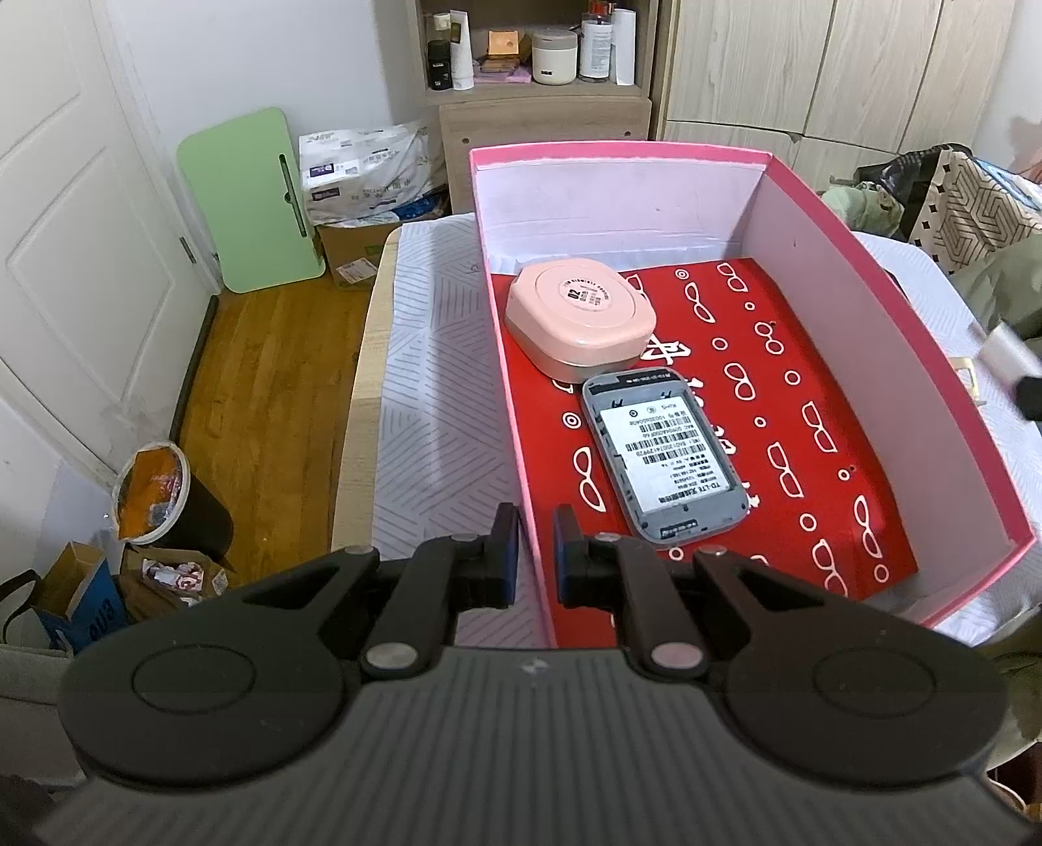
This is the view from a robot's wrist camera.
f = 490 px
- I'm about to grab the pink rounded case located at (580, 316). How wide is it? Answer in millimeters. No need to be exact.
- roughly 81 millimeters
- The pink rounded case located at (580, 316) and the bin located at (175, 507): which of them is farther from the lens?
- the bin
